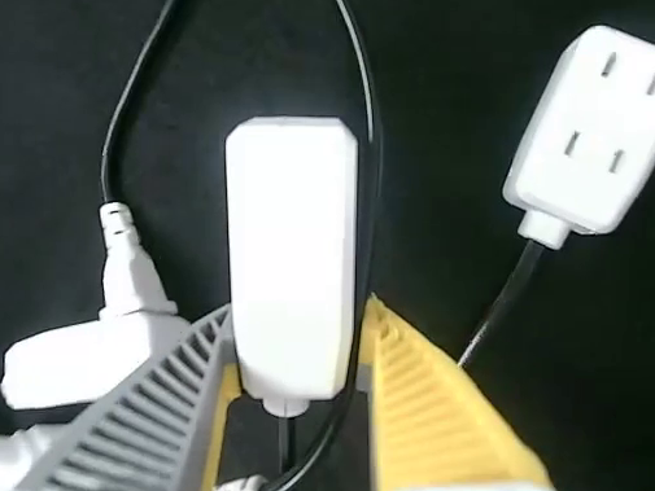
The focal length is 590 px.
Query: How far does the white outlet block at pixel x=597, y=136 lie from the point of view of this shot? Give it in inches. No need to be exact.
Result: 6 in
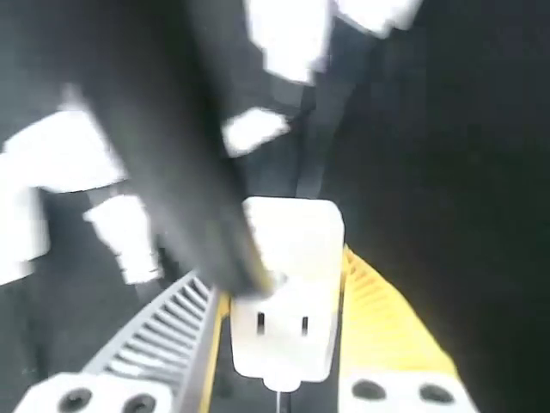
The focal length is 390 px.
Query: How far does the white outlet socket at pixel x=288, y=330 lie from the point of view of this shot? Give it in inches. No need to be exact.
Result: 5 in
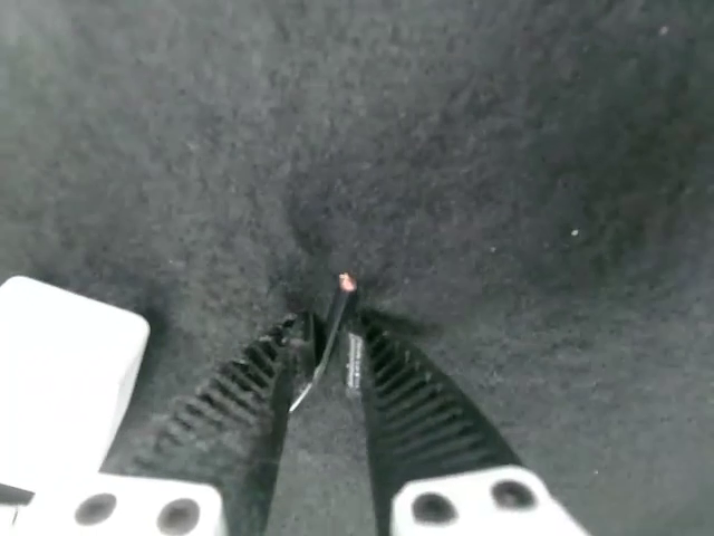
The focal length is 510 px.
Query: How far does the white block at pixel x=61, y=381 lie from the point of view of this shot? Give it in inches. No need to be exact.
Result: 5 in
